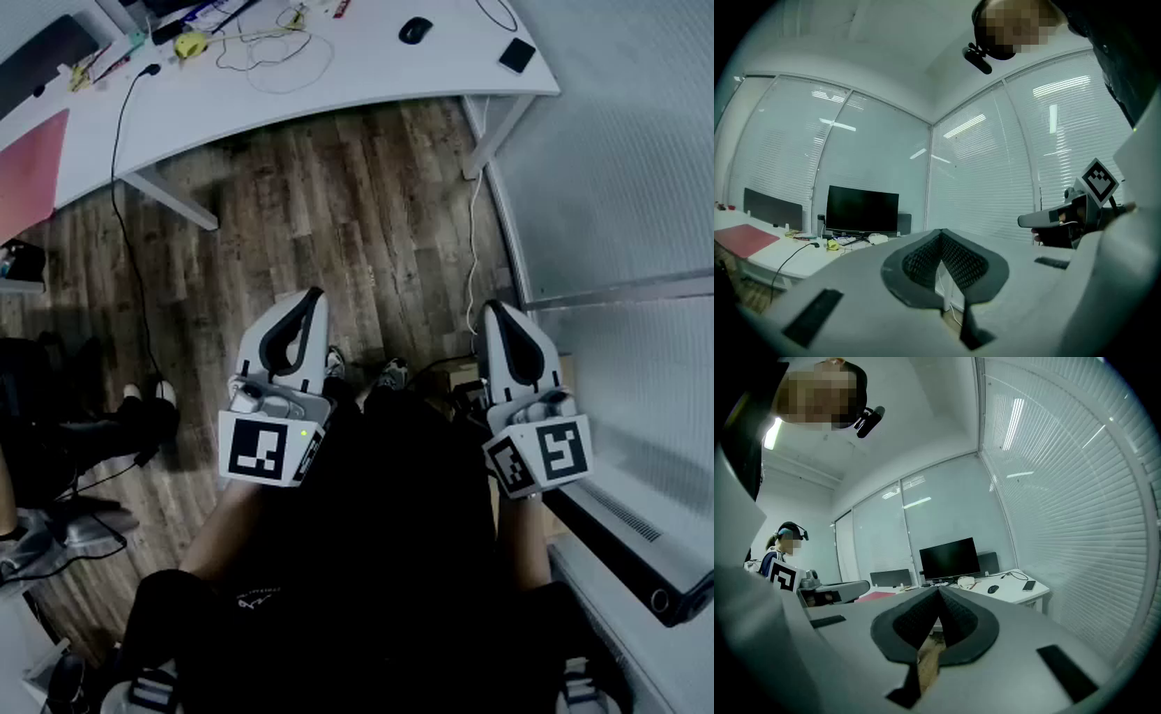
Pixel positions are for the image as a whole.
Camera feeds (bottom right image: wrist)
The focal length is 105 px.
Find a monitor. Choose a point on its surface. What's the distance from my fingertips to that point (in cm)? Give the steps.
Where the fingertips would meet: at (931, 583), depth ~ 10.7 cm
Monitor: at (949, 559), depth ~ 108.6 cm
Forward = object depth - fingertip depth = 108.6 - 10.7 = 97.9 cm
Right of the fingertips ~ 12.2 cm
Down from the fingertips ~ 21.6 cm
Total distance = sqrt(forward**2 + right**2 + down**2) = sqrt(97.9**2 + 12.2**2 + 21.6**2) = 101.0 cm
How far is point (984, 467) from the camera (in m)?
1.23
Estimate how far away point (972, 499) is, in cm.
124.5
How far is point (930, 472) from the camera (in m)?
1.45
